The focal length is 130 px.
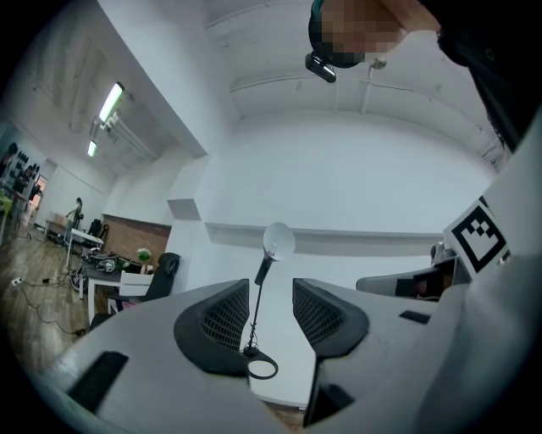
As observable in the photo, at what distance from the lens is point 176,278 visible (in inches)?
33.85

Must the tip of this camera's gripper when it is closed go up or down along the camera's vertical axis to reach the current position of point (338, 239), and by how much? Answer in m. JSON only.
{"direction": "down", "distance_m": 0.118}

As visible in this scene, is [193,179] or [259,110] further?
[259,110]

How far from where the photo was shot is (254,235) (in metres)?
1.067

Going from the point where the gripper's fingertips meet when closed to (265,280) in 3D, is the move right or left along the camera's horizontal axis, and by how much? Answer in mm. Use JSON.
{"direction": "left", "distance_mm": 66}

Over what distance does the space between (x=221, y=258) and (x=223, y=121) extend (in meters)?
1.515

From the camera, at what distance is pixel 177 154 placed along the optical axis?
184.6cm

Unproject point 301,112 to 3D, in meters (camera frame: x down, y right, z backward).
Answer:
(-1.349, 0.359, -1.363)

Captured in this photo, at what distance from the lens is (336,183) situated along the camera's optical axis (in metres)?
0.899

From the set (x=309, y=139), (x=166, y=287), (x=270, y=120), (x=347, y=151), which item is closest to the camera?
(x=166, y=287)

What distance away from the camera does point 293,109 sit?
1.408 m

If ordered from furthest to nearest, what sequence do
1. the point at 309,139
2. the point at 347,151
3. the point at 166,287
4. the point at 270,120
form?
1. the point at 270,120
2. the point at 309,139
3. the point at 347,151
4. the point at 166,287

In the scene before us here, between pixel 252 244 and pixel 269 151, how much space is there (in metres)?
0.895

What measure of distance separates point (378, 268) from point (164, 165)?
10.626ft

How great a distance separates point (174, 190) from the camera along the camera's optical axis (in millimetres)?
1038

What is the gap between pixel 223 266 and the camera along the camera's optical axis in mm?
1022

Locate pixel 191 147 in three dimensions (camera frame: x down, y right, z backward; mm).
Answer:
(-689, -802, -1048)

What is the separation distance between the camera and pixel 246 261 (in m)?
0.999

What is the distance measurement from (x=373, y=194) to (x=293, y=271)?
32.49 inches

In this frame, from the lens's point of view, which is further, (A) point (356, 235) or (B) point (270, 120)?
(B) point (270, 120)

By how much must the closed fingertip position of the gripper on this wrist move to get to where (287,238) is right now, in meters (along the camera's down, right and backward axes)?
(0.038, 0.052, -0.416)

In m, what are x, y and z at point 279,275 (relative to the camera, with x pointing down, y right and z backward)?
(0.440, 0.050, -0.900)

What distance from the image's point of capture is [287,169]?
1.041 metres

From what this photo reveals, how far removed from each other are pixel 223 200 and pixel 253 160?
48.0 cm

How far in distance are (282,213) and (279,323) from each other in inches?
31.80

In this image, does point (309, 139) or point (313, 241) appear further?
point (309, 139)

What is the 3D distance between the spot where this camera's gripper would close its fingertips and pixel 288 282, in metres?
0.876
